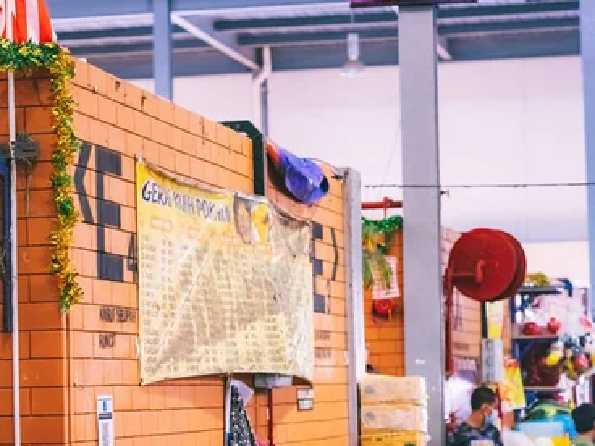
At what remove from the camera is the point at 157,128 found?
26.2 ft

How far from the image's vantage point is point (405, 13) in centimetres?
1288

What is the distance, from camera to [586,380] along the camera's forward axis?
22.4 meters

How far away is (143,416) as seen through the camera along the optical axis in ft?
24.7

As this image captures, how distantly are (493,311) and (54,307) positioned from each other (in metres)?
12.2

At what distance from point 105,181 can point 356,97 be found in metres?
23.7

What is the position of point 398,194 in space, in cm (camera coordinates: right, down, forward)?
(190, -53, 3013)

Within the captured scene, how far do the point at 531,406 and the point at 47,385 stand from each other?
39.3 feet

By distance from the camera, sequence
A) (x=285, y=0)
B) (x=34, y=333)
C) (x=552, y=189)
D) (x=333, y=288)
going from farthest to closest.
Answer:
(x=552, y=189)
(x=285, y=0)
(x=333, y=288)
(x=34, y=333)

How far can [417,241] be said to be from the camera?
12845mm

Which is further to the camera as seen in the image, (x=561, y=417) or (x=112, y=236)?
(x=561, y=417)

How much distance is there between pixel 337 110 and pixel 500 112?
3103 mm

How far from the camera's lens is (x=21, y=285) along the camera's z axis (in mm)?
6719

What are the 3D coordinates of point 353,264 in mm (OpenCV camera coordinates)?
(408, 302, 11669)

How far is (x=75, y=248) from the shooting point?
22.4ft

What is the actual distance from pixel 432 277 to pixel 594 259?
11.6m

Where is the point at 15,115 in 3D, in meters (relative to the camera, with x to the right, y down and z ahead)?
(-1.20, -0.46, 6.76)

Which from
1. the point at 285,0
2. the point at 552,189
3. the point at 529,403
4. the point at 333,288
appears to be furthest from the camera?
the point at 552,189

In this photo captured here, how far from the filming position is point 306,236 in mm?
10468

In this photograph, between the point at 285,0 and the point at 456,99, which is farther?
the point at 456,99

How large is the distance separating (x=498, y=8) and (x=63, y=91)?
22.1 metres

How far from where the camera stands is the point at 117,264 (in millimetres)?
7328

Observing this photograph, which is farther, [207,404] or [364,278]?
[364,278]
